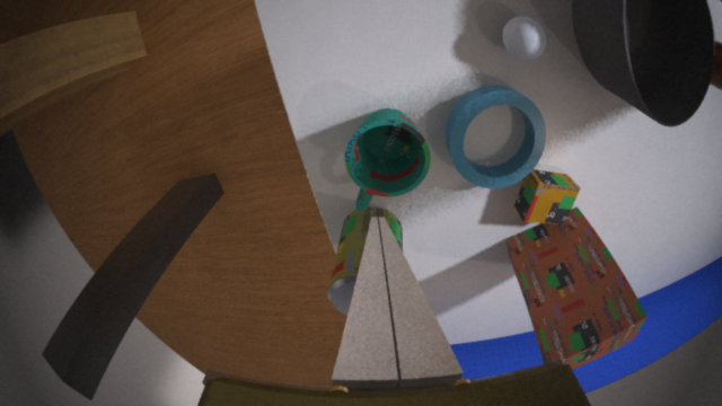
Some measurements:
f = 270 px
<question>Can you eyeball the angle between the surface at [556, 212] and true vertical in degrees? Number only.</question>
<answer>90</answer>
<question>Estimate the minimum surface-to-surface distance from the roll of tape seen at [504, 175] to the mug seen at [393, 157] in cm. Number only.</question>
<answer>2.6</answer>
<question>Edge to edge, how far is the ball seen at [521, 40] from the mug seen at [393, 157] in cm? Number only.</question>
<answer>11.1</answer>
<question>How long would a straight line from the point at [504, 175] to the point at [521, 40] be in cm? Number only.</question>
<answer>13.6</answer>
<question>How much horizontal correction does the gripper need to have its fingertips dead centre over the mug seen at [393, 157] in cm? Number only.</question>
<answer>1.4</answer>
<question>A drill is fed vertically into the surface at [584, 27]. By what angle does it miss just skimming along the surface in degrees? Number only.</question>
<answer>5</answer>
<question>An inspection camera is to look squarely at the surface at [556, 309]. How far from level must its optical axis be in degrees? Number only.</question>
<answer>0</answer>
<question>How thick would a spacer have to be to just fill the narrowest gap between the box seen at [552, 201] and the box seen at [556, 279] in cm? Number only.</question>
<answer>1.5</answer>
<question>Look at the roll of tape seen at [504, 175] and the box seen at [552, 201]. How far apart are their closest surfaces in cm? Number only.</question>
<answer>1.2</answer>
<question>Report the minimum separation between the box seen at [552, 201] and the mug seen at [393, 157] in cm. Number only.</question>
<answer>12.9</answer>
